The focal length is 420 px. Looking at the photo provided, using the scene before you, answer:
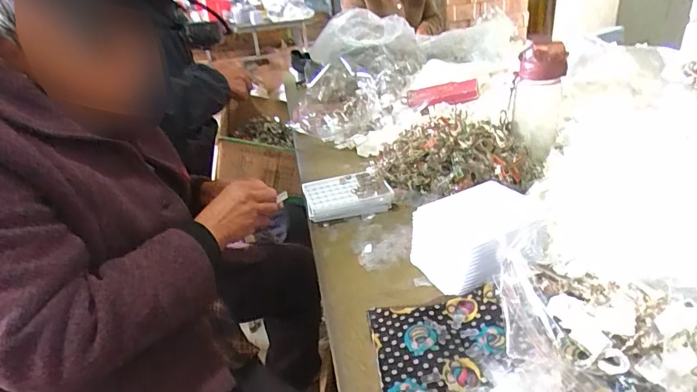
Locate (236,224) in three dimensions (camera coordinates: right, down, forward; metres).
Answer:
(-0.164, 0.043, 0.614)

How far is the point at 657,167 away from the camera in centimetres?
78.5

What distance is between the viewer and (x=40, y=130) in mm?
498

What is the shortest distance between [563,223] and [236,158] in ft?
2.504

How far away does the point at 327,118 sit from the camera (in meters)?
1.000

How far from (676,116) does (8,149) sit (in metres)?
1.013

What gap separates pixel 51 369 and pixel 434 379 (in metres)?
0.379

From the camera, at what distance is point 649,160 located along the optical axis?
0.792 metres

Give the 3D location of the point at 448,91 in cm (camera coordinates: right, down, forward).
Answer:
(23.2, -24.1, 96.7)

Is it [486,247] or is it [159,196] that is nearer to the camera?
[486,247]

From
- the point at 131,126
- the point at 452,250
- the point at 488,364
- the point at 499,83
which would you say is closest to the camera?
the point at 488,364

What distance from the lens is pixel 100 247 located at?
1.683 ft

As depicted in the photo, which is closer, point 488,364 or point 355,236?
point 488,364

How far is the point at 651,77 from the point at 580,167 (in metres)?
0.304

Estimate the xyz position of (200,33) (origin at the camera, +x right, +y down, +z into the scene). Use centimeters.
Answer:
(-20.4, -22.4, 57.5)

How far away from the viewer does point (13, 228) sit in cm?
42.6

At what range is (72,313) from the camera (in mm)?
432

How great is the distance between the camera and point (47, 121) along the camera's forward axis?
0.504m

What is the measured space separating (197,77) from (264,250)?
44.0cm

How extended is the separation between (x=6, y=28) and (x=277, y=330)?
849 mm

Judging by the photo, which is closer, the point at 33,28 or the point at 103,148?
the point at 103,148

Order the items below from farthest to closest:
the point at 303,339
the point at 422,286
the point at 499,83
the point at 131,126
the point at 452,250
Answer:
the point at 303,339
the point at 499,83
the point at 131,126
the point at 452,250
the point at 422,286

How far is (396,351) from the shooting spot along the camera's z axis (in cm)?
40.5
